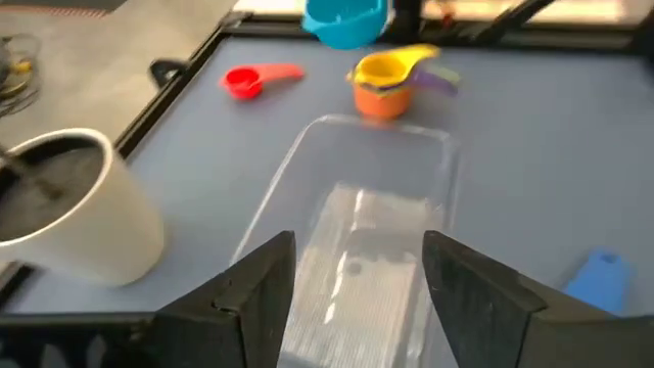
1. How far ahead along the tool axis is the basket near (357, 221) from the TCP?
0.246 m.
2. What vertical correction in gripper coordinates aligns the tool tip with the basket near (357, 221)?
0.110 m down.
